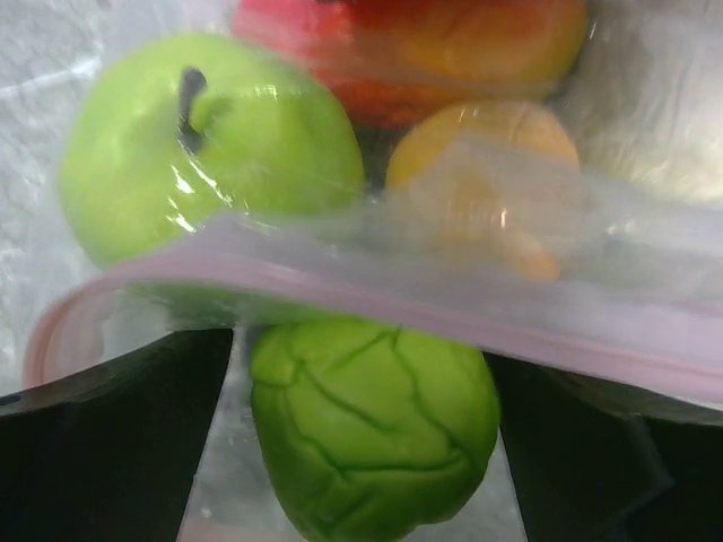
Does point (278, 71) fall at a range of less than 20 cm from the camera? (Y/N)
Y.

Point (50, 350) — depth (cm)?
The depth is 15.9 cm.

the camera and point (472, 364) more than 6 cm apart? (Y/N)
Y.

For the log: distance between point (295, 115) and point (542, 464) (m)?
Around 0.098 m.

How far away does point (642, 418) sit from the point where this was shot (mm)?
63 mm, roughly.

